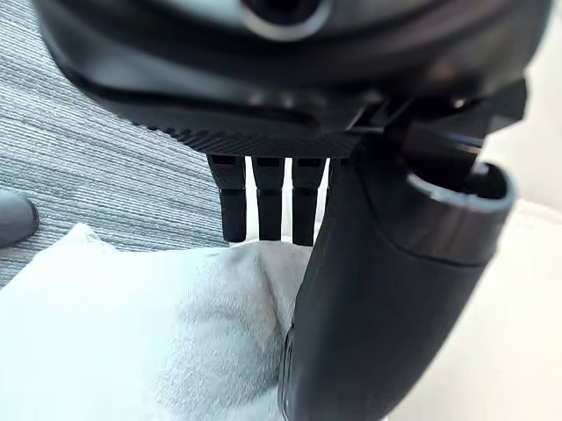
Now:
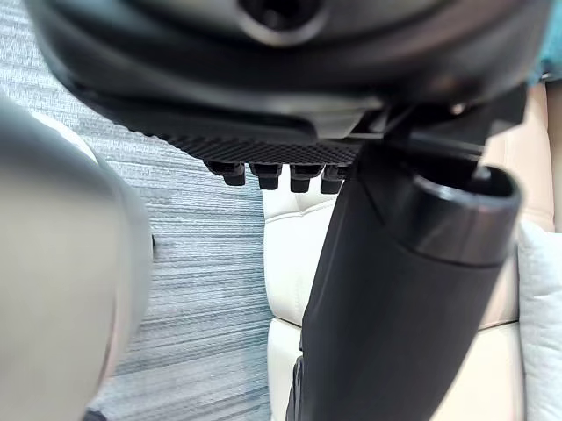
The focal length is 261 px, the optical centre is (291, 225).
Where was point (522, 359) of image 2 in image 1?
out of view
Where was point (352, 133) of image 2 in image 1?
on the gripper
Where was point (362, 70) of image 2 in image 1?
on the gripper
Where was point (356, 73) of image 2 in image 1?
on the gripper
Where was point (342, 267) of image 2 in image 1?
on the gripper
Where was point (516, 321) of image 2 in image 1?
out of view
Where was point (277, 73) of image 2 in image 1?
on the gripper
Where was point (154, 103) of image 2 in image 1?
on the gripper
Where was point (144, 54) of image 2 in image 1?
on the gripper
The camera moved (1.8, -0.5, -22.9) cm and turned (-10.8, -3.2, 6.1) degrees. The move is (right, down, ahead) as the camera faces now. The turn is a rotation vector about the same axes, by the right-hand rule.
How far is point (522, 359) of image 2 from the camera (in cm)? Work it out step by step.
Match in image 1: out of view, so can't triangulate
Depth: about 48.6 cm
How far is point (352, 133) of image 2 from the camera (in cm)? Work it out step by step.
Match in image 1: it moves with the camera, so can't triangulate
Depth: about 5.5 cm
